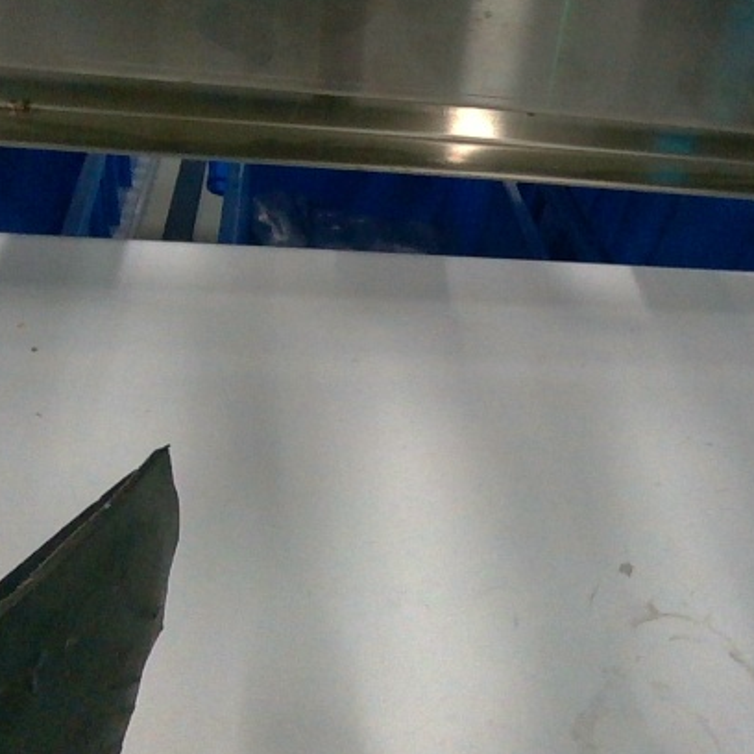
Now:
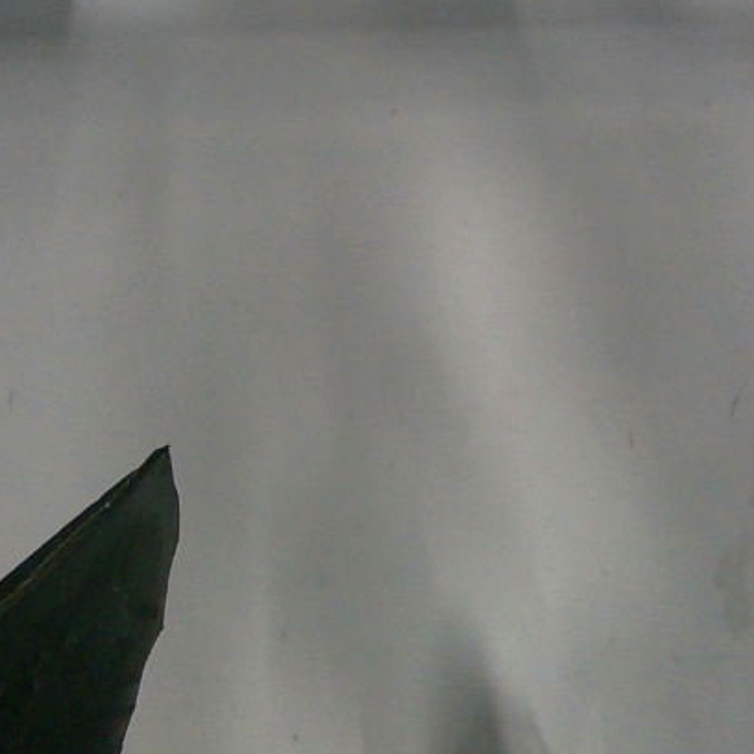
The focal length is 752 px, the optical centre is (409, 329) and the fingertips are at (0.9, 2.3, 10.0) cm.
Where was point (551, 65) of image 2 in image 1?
[472, 330]
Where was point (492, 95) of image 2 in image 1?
[427, 350]
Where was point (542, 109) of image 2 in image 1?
[463, 363]
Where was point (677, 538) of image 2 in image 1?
[545, 698]
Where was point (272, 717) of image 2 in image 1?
out of view
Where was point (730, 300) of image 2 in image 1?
[593, 516]
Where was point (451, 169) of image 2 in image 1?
[391, 405]
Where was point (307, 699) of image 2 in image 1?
out of view
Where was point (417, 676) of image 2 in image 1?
out of view
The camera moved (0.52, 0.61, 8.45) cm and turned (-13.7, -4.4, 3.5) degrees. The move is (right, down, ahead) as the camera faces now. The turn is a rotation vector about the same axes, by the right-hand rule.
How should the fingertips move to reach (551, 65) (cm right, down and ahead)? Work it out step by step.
Same point in image 1: (472, 330)
Lens distortion: small
Without the rotation = (472, 330) rotated by (13.7, 4.4, -3.5) degrees = (528, 140)
Parallax in y = 140 - 65 = 75 px
Pixels from centre = 140 - 329 = -189 px
Depth = (focal length * move down - pixels from centre * move ahead) / parallax = (752 * 0.61 - (-189) * 8.45) / 75 = (458.72 - (-1597.05)) / 75 = 2055.77 / 75 = 27.4 cm
Right of the camera = (x - centre x) * depth / focal length = (551 - 409) * 27.4 / 752 = 5.2 cm
Down from the camera = (y - centre y) * depth / focal length = (65 - 329) * 27.4 / 752 = -9.6 cm
From the fingertips = (right, down, depth) - fingertips = (5.2, -9.6, 27.4) - (0.9, 2.3, 10.0) = (4.3, -11.9, 17.4) cm
Between the fingers? no
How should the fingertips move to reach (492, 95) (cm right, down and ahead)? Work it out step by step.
Same point in image 1: (427, 350)
Lens distortion: small
Without the rotation = (427, 350) rotated by (13.7, 4.4, -3.5) degrees = (482, 164)
Parallax in y = 164 - 95 = 69 px
Pixels from centre = 164 - 329 = -165 px
Depth = (focal length * move down - pixels from centre * move ahead) / parallax = (752 * 0.61 - (-165) * 8.45) / 69 = (458.72 - (-1394.25)) / 69 = 1852.97 / 69 = 26.9 cm
Right of the camera = (x - centre x) * depth / focal length = (492 - 409) * 26.9 / 752 = 3.0 cm
Down from the camera = (y - centre y) * depth / focal length = (95 - 329) * 26.9 / 752 = -8.4 cm
From the fingertips = (right, down, depth) - fingertips = (3.0, -8.4, 26.9) - (0.9, 2.3, 10.0) = (2.1, -10.7, 16.9) cm
Between the fingers? no
